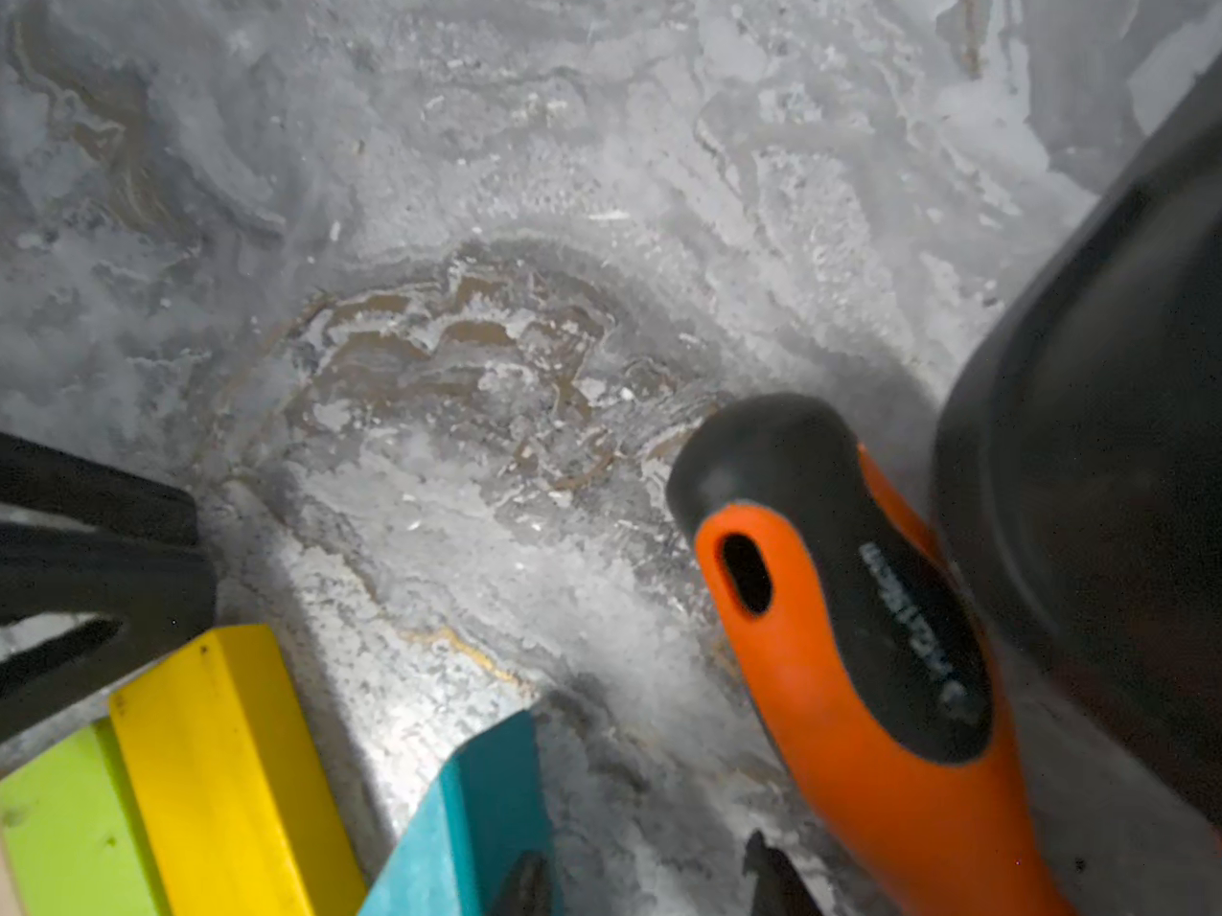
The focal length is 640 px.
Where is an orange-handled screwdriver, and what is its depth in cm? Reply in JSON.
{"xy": [860, 677], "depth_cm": 7.8}
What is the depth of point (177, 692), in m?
0.120
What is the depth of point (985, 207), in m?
0.110
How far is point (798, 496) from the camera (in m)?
0.083
